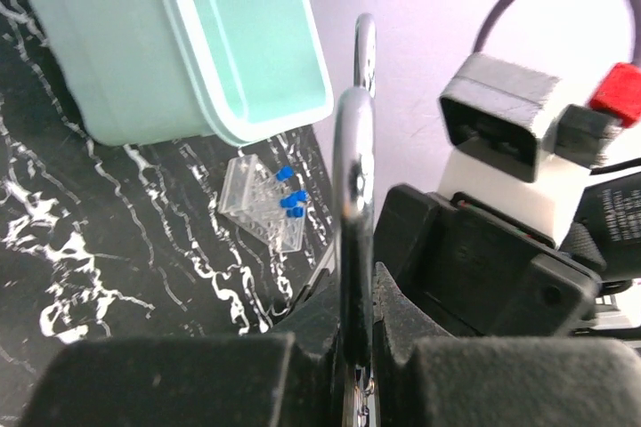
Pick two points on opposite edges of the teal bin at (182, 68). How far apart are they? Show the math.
Physical span ≈ 22.8 cm
Edge pixels: (63, 72), (327, 72)
Apparent span = 327 - 63 = 264 px
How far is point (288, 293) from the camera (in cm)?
56.9
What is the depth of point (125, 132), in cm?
29.0
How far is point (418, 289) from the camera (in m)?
0.183
